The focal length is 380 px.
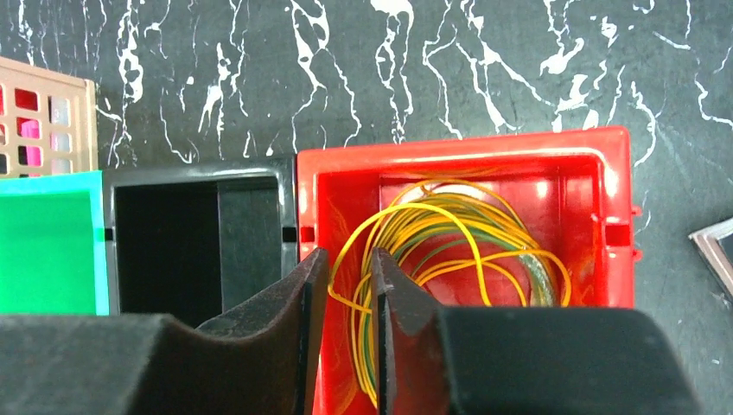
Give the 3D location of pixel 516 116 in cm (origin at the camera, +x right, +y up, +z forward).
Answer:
(8.0, 5.1, 20.0)

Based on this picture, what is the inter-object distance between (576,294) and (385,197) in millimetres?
110

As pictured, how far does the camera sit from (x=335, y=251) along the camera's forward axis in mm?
166

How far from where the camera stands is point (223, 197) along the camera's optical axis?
0.869ft

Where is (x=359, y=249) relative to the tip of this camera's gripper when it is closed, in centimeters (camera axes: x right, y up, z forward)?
(0.4, -0.2, 4.0)

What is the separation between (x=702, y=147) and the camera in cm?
17.2

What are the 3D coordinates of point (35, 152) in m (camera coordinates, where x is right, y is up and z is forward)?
(-0.251, 0.044, 0.279)

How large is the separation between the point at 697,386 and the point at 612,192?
13.1 cm

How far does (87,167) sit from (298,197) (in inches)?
10.23

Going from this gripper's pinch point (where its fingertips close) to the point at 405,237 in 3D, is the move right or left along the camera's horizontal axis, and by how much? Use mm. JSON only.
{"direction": "right", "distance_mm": 28}

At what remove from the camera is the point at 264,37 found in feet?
0.84

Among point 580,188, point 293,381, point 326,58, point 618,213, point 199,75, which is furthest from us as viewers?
point 199,75

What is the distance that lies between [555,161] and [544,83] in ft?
0.28

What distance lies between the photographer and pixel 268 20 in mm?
253

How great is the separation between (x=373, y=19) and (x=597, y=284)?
189mm

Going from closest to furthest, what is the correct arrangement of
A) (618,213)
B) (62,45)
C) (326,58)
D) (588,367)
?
(588,367) < (618,213) < (326,58) < (62,45)

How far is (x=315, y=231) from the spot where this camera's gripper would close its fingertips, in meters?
0.02

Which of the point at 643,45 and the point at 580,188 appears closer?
the point at 580,188

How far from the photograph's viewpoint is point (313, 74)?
0.795 feet

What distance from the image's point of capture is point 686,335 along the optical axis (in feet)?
0.58

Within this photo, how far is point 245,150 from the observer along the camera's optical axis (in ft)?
0.86

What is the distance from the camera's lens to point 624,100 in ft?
0.60

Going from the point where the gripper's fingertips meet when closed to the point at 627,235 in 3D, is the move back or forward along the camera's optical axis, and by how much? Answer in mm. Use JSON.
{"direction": "back", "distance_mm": 31}

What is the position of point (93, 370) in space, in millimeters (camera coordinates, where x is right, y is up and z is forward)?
(-22, -13, 30)

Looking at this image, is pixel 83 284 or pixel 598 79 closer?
pixel 598 79

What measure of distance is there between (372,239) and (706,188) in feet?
0.52

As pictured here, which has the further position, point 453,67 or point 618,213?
point 453,67
